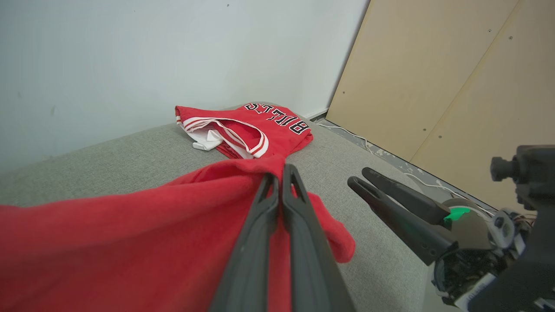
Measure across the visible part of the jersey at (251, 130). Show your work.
Physical size ≈ 21.9 cm
Edges: (187, 133), (309, 128)
Size in pixels = √((309 - 187)² + (133 - 128)²) = 122 px
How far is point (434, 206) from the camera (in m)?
0.178
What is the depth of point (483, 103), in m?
0.946
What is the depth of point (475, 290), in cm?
11.2
